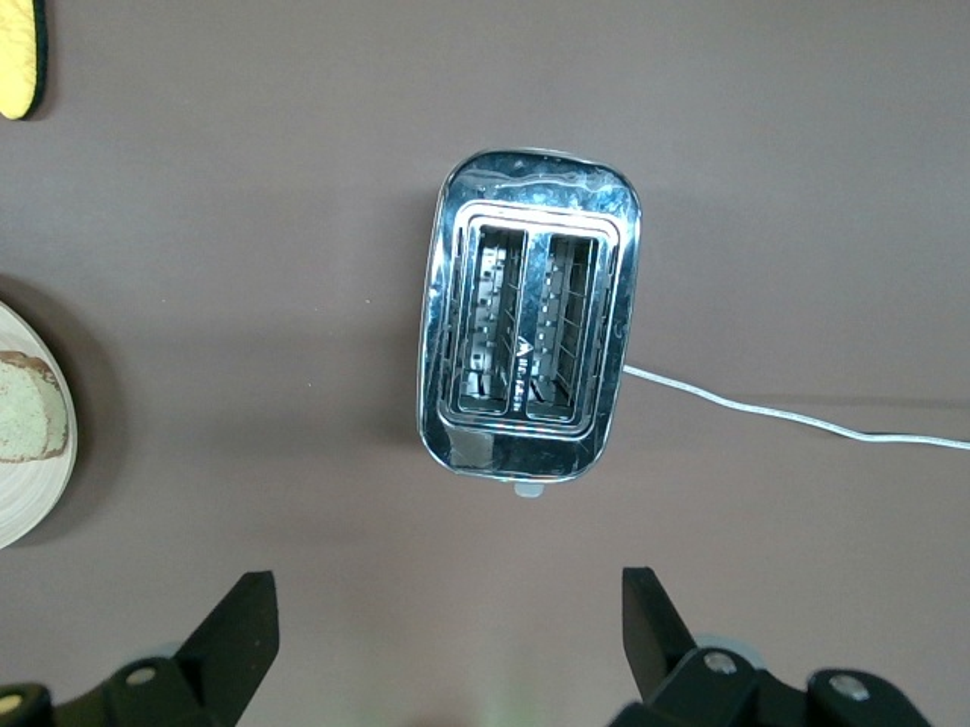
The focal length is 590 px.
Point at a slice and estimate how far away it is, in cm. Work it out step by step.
Location: (32, 400)
Opposite edges: (33, 358), (33, 459)
Span in pixels = 459 - 358 = 101 px
Real span ≈ 10.2 cm
Depth = focal length * real span / span in pixels = 590 * 10.2 / 101 = 59.6 cm
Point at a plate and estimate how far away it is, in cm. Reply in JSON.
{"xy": [32, 485], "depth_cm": 60.3}
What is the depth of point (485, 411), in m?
0.454
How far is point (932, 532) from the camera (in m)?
0.672
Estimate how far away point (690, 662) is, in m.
0.106
